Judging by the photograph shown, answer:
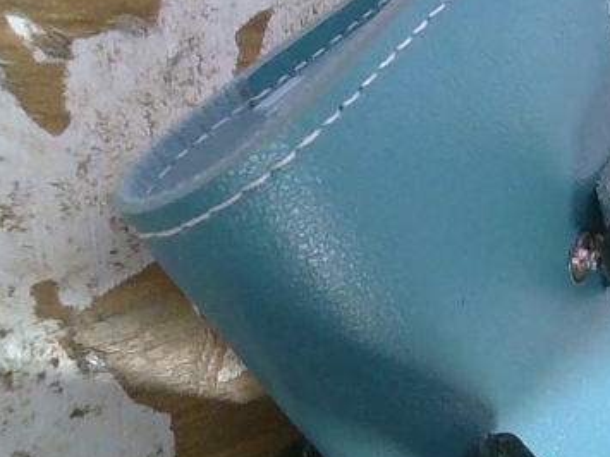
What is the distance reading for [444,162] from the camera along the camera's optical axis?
74 millimetres

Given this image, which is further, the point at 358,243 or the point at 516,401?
the point at 516,401

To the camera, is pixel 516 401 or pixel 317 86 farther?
pixel 516 401

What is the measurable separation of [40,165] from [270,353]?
0.094 feet

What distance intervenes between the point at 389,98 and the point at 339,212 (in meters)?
0.01

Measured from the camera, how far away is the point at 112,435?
3.08 inches

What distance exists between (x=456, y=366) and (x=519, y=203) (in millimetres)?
22

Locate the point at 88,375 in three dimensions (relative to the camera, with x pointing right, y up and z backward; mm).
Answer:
(-23, -16, -75)

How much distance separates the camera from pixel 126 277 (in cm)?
7.6

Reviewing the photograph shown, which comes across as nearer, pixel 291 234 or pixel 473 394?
pixel 291 234

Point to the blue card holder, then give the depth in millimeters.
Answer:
(418, 198), 73 millimeters

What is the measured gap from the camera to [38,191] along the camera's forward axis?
0.07 m

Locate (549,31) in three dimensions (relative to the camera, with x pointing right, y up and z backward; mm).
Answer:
(30, 25, -81)

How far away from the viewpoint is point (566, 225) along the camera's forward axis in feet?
0.30

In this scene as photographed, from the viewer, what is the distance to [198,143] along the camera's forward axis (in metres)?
0.07

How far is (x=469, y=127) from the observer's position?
2.97 inches

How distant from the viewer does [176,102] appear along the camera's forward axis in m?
0.07

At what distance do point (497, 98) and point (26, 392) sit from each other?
60 millimetres
